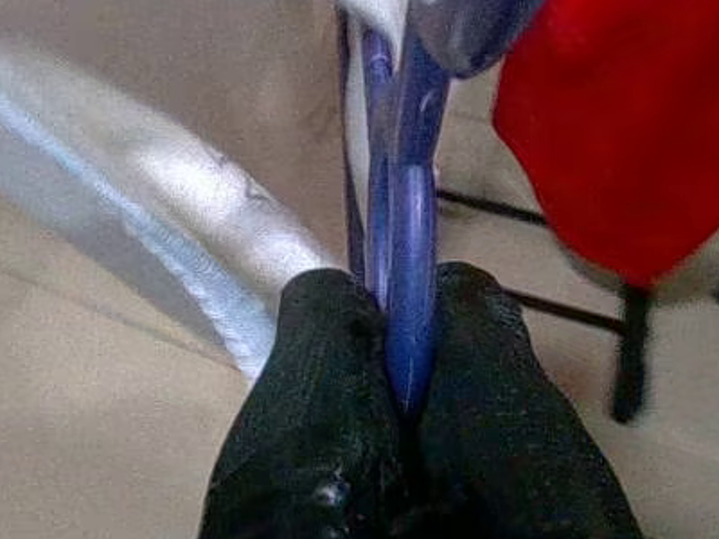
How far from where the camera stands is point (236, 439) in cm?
6.8

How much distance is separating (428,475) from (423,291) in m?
0.019

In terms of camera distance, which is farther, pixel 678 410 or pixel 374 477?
pixel 678 410

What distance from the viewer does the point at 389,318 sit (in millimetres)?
77

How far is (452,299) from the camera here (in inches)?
3.16

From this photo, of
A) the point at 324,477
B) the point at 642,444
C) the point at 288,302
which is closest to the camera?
the point at 324,477

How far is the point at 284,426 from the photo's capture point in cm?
6.5

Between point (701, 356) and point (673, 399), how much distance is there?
0.076 m

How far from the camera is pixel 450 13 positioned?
0.059 metres

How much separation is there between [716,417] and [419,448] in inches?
38.12

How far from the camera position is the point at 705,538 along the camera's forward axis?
34.23 inches

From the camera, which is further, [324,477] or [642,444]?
[642,444]

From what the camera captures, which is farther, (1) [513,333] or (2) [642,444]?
(2) [642,444]

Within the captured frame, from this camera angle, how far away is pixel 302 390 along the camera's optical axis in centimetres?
6.8

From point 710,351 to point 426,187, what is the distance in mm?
990

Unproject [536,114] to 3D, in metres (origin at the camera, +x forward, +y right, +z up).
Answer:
(0.835, 0.202, 0.179)

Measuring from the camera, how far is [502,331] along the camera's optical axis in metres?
0.077

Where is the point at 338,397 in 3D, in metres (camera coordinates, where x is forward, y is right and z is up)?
(0.067, -0.002, -0.011)

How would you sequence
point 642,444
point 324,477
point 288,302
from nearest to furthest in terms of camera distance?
point 324,477 → point 288,302 → point 642,444

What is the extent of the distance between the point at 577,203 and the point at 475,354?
0.824 metres

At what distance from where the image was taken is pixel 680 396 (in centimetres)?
93.0

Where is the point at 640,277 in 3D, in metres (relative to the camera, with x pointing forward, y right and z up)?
(0.855, 0.323, -0.008)

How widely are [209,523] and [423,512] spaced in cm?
1.8
